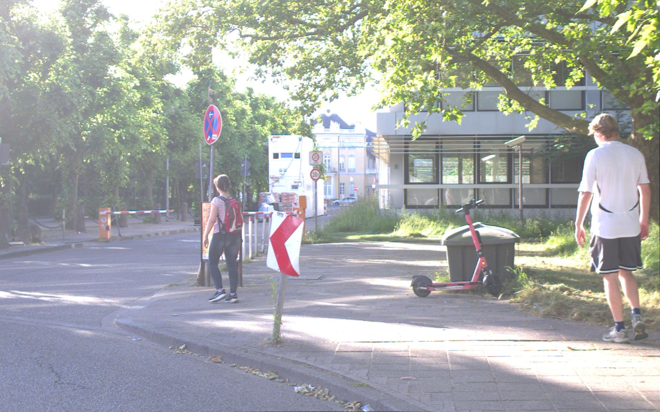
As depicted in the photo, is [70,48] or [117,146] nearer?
[70,48]

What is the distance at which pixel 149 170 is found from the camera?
200 feet

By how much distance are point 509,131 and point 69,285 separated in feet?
91.7

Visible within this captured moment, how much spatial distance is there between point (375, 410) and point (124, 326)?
571 centimetres

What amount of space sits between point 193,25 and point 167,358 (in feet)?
57.0

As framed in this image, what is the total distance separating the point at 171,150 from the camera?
5435 cm

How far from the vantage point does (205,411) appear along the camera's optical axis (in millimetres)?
8085

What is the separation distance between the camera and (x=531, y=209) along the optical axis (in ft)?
124

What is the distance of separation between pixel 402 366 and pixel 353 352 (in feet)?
2.57

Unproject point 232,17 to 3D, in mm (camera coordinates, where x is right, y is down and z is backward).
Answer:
(-2272, -4373, -28078)

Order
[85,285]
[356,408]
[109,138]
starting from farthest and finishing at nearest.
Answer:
[109,138] → [85,285] → [356,408]

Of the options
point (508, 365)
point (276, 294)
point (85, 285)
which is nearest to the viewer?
point (508, 365)

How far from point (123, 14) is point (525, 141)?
1827cm

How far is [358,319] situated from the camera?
12.6 metres

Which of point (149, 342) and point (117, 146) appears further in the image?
point (117, 146)

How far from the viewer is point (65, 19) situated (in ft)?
134

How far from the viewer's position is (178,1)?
2836cm

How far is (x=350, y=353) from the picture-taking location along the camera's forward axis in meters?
9.69

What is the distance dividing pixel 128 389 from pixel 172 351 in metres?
2.13

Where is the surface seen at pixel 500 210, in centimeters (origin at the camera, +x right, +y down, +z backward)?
(653, 32, -4451)

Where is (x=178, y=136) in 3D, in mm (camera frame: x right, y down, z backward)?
(-6805, -2982, -53783)

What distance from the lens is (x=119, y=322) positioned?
13.4m

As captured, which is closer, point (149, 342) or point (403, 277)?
point (149, 342)
